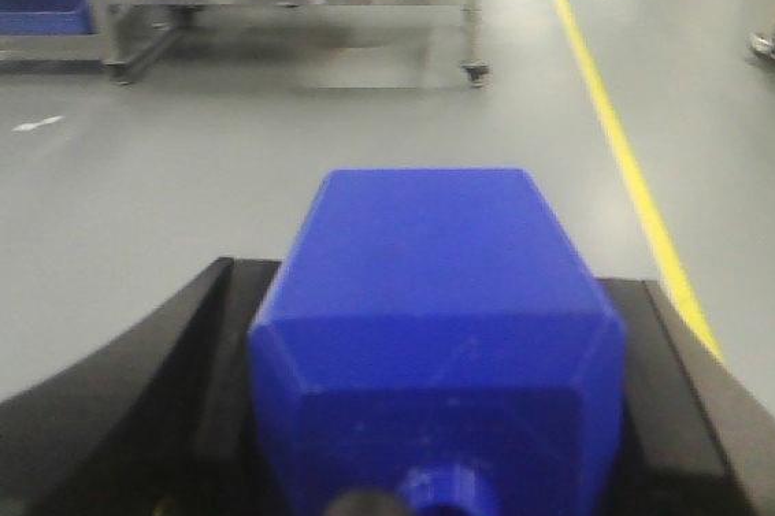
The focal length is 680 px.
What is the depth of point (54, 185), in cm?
206.5
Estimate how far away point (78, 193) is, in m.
2.02
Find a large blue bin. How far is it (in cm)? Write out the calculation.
Pixel: (436, 338)
Edges: (251, 349), (623, 349)
Span in the image = 623 - 251 = 372 px
Actual span ~ 4.3 cm
Distance = focal length * actual span / span in the image = 680 * 4.3 / 372 = 7.9 cm
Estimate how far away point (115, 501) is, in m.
0.07
